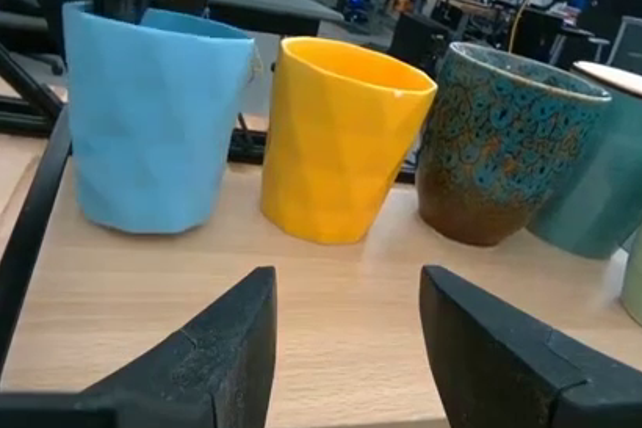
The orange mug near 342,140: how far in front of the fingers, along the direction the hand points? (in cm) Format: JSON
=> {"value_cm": 15.8}
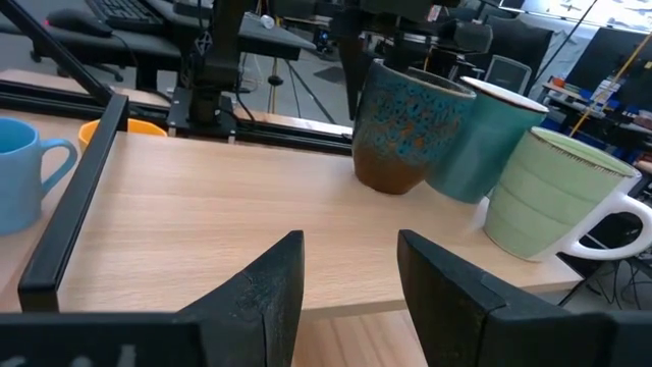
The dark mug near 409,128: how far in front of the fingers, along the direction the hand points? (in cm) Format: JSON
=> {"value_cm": 19.1}
